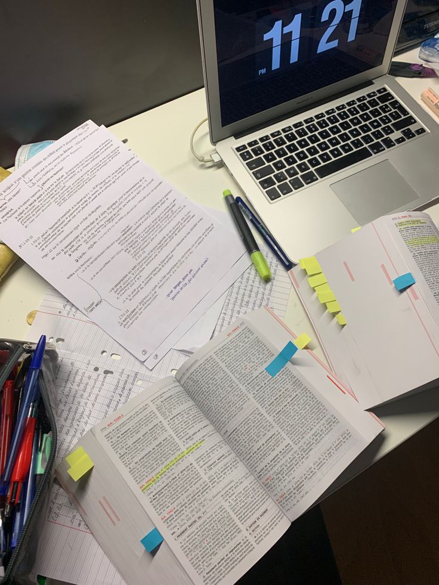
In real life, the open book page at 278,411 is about 0.204 m long.
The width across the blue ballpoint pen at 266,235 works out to 0.012 m.
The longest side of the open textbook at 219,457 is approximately 0.308 m.
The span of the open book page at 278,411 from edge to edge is 0.135 m.
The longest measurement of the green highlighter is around 0.130 m.
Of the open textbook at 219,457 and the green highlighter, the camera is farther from the green highlighter.
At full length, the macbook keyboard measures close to 0.235 m.
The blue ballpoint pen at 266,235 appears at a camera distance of 0.767 m.
